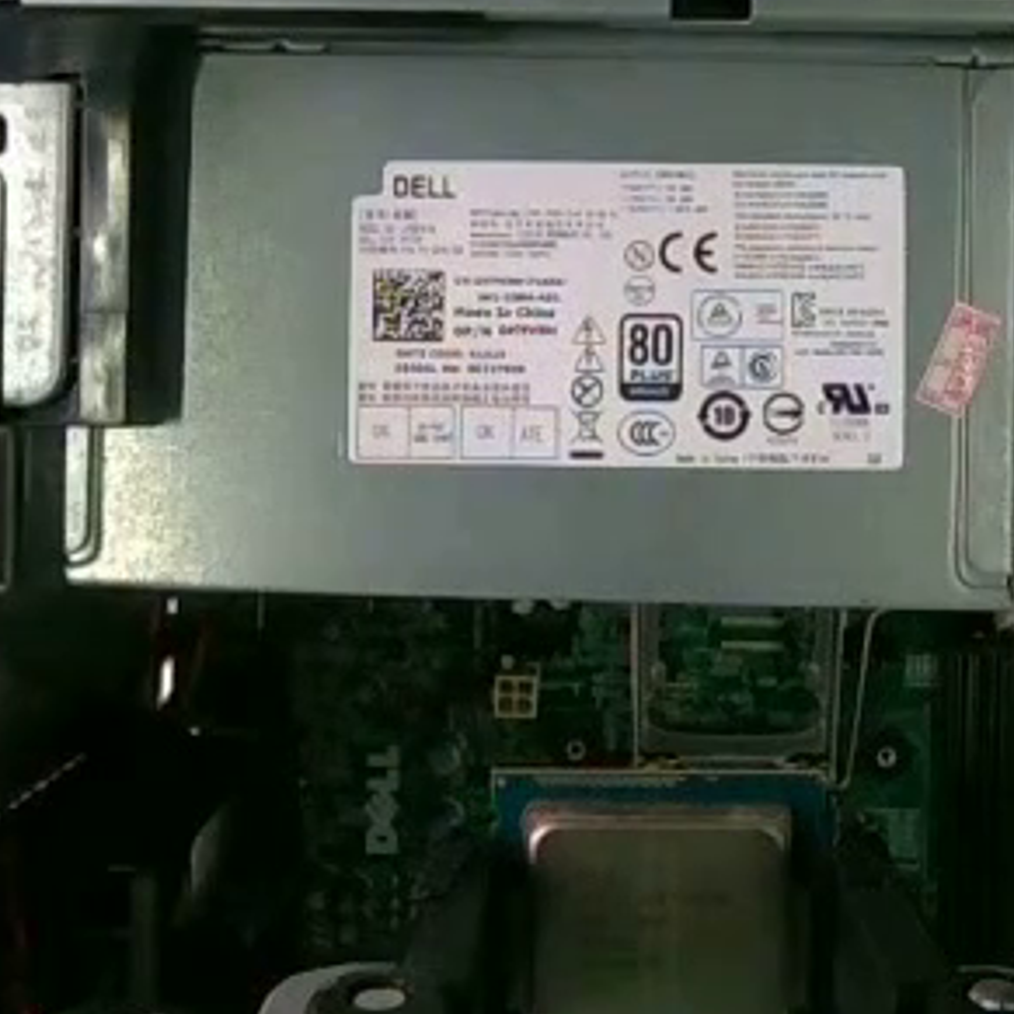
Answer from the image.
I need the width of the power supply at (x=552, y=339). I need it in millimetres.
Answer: approx. 76 mm
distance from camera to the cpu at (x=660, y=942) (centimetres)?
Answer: approx. 15.0 cm
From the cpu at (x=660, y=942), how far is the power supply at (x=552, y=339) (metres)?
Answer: approx. 0.080 m
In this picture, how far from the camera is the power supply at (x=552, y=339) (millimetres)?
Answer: approx. 193 mm
